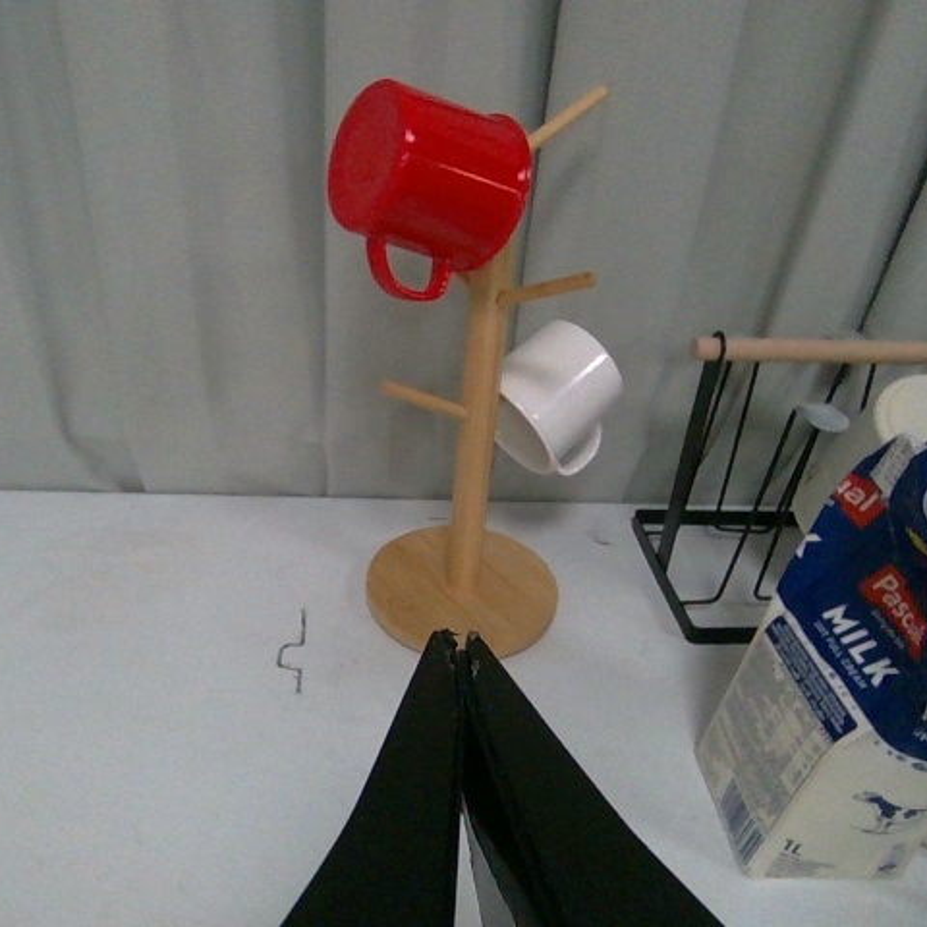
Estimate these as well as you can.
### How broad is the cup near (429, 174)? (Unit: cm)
around 8.9cm

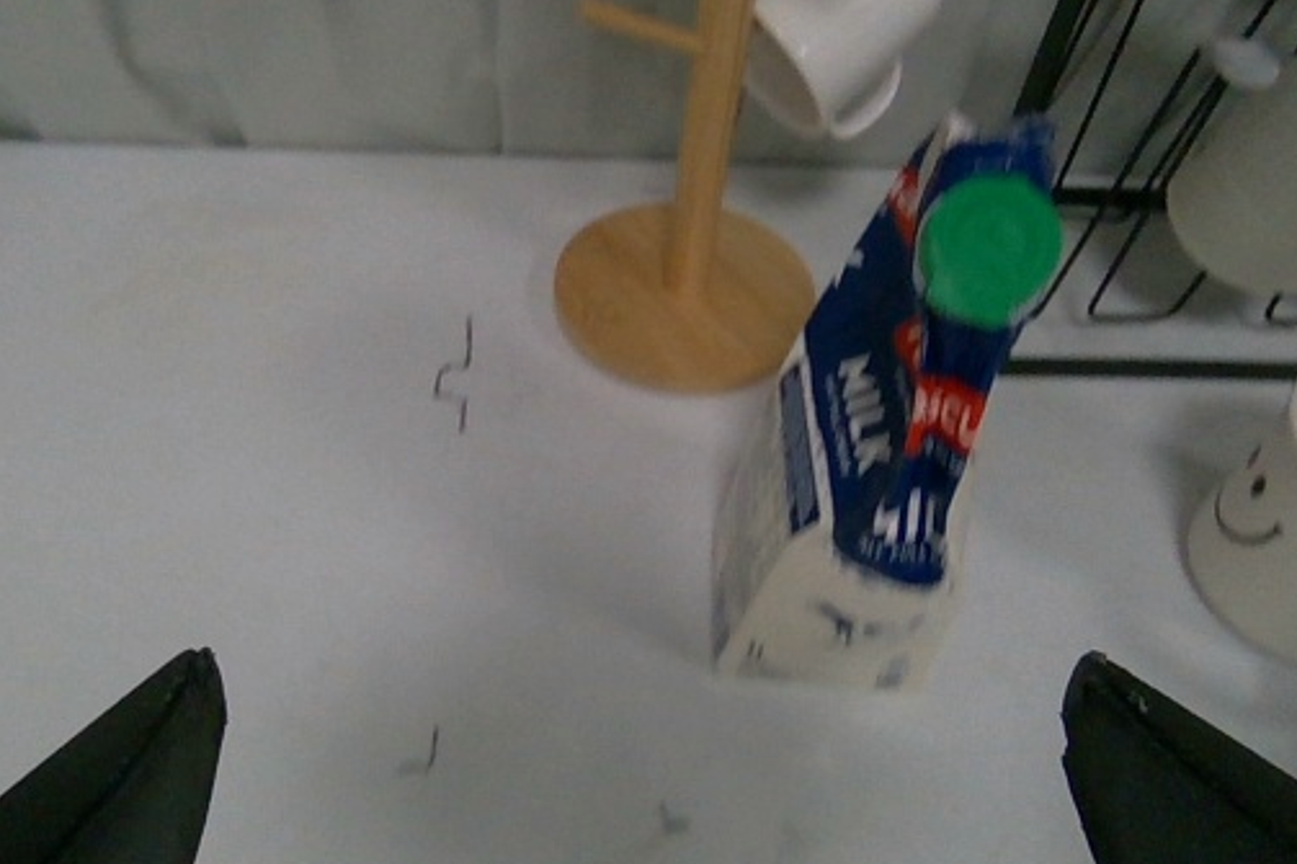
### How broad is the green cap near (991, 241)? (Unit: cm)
around 3.0cm

